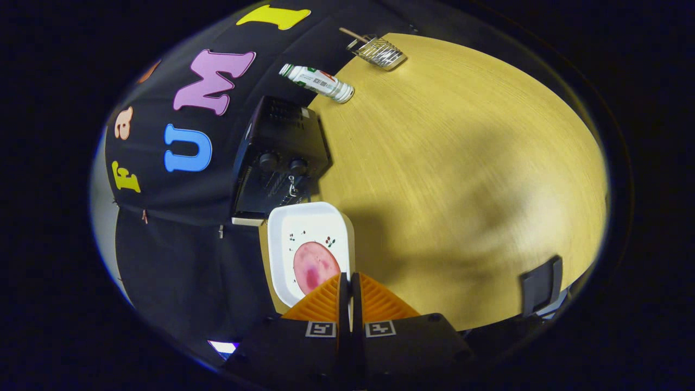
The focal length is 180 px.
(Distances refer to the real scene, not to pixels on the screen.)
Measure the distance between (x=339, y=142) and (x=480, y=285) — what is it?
1.357 ft

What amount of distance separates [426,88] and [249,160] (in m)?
0.363

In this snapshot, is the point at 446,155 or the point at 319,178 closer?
the point at 446,155

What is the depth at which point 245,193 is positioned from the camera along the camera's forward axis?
40.0 cm

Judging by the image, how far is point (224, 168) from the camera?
0.791 m

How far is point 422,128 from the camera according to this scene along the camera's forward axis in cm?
23.8

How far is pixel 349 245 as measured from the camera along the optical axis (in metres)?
0.149

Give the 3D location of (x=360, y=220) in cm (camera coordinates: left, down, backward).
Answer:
(-1.5, 3.9, -33.1)

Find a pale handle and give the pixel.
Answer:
(247, 221)

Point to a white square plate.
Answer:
(304, 222)

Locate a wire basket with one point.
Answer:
(380,51)

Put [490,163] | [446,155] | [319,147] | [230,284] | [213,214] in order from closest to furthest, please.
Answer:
[490,163] < [446,155] < [319,147] < [230,284] < [213,214]

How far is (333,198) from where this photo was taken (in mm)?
392

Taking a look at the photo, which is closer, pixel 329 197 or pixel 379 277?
pixel 379 277

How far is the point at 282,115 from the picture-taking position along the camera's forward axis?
13.68 inches

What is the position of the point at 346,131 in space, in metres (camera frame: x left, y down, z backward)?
(0.013, -0.185, -0.372)

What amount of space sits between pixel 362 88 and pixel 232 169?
0.852 m

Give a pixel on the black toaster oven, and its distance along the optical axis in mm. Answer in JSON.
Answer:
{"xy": [279, 138], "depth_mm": 303}

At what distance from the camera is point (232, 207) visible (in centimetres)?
43.3

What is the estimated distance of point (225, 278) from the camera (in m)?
0.739

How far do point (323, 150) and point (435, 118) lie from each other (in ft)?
0.801

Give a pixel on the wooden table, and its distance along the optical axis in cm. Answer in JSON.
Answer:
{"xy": [461, 179], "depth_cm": 19.5}
